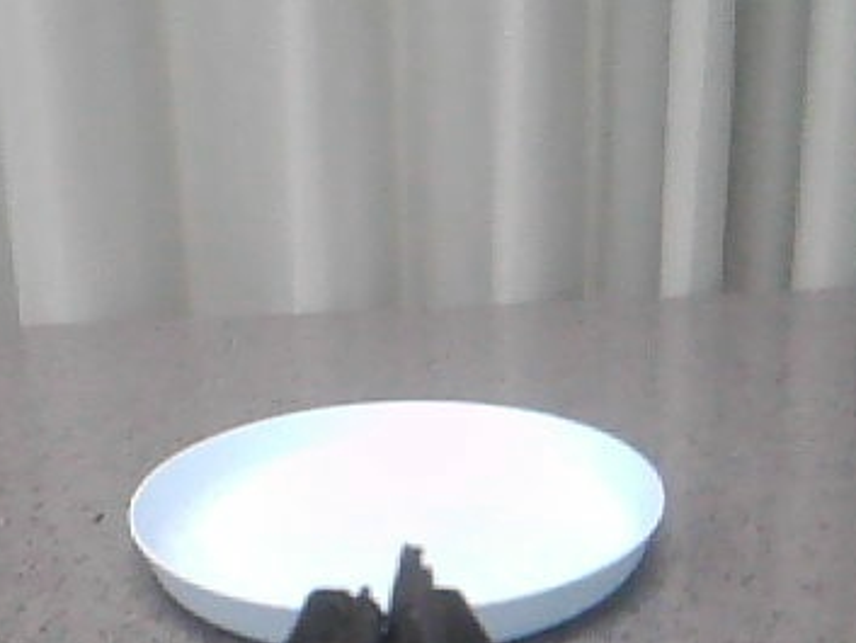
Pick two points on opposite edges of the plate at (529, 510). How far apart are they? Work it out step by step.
True span: about 17.6 cm
Edges: (129, 525), (658, 519)
Span in the image = sqrt((658 - 129)^2 + (525 - 519)^2) = 529 px
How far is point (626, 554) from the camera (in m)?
0.363
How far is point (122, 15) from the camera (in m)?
0.712
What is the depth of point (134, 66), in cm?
72.2
